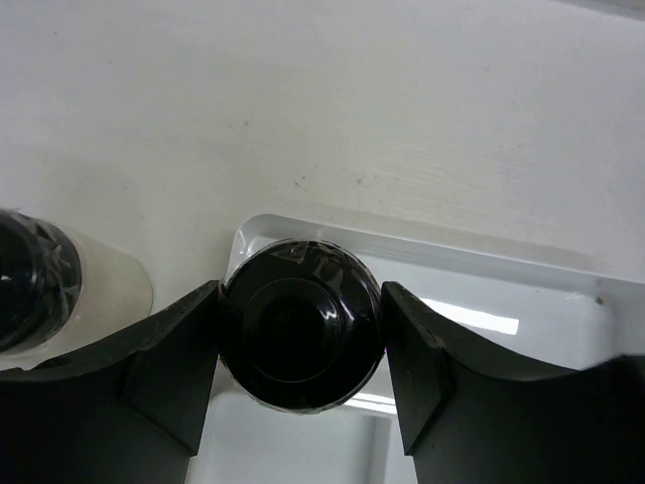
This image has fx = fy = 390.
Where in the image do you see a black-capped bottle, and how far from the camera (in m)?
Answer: x=300, y=323, 0.112 metres
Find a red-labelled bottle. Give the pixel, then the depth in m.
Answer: red-labelled bottle not visible
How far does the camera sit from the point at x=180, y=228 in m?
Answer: 0.264
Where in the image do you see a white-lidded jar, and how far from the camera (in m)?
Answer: no white-lidded jar in view
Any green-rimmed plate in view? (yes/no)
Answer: no
